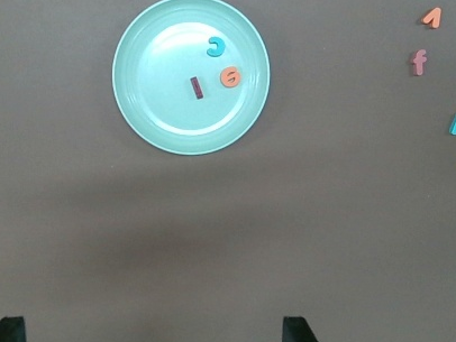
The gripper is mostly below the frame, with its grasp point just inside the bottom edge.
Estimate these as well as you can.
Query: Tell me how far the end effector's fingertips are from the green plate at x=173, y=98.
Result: Approximately 43.1 centimeters
